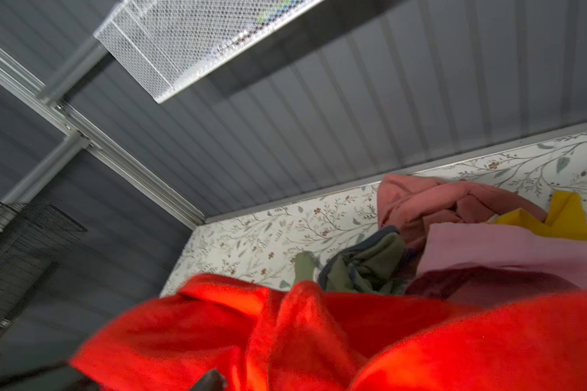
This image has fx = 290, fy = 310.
> Looking at the image, is the light pink cloth located at column 463, row 246 situated on the gripper's left or right?
right
> Determine if the end effector, advanced 400 mm along its pointing direction, would still be short of the light pink cloth located at column 463, row 246.
No
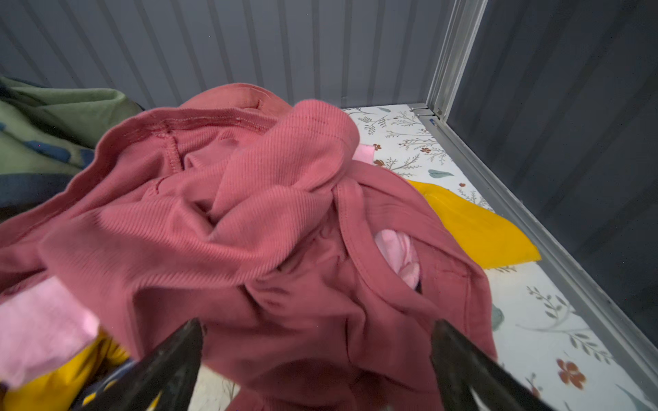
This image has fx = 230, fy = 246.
> Looking at the image, is the light-pink garment located at column 396, row 249 situated on the gripper's left or right?
right
> Determine if the end effector, advanced 70 mm along its pointing direction, would still be short of the red cloth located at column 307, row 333.
No
